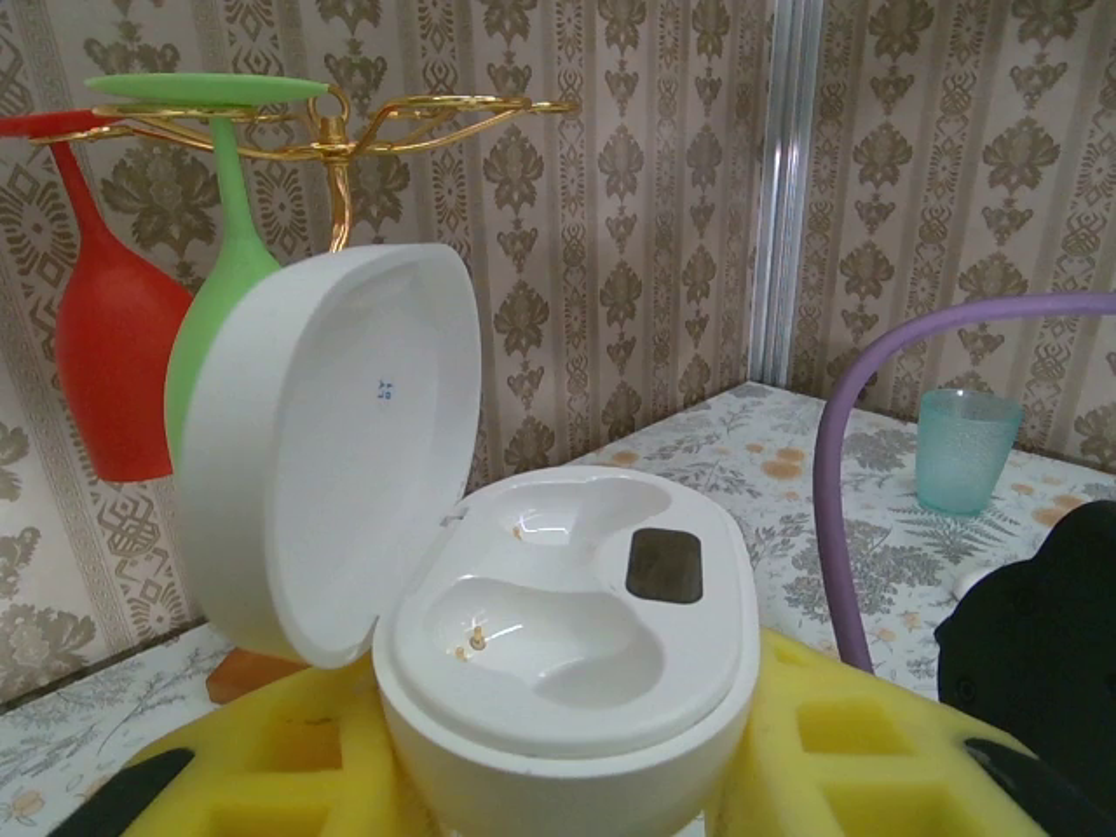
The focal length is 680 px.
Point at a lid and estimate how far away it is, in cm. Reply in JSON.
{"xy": [269, 532], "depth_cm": 5.1}
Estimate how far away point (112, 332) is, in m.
0.33
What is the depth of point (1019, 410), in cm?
56.5
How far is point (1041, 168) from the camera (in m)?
0.68
